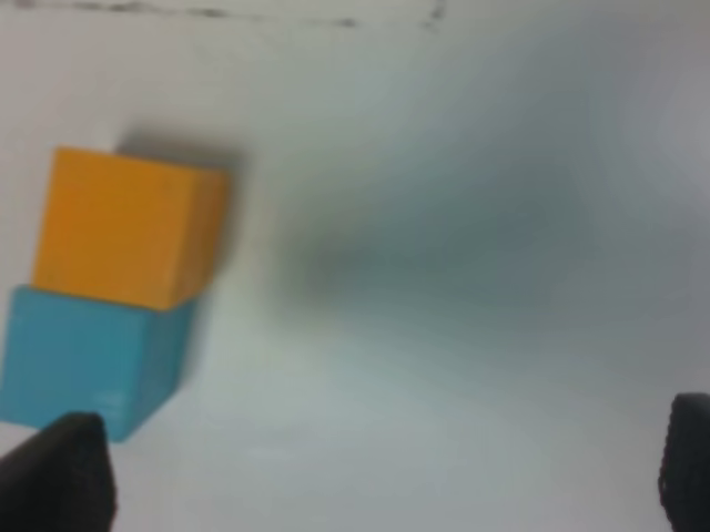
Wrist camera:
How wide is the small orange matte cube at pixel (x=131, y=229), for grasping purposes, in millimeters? 50 mm
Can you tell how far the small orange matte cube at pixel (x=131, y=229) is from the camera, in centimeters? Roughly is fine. 19 cm
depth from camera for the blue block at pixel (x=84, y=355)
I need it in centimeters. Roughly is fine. 19 cm
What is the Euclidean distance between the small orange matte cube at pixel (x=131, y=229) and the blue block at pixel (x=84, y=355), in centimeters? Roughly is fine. 4 cm
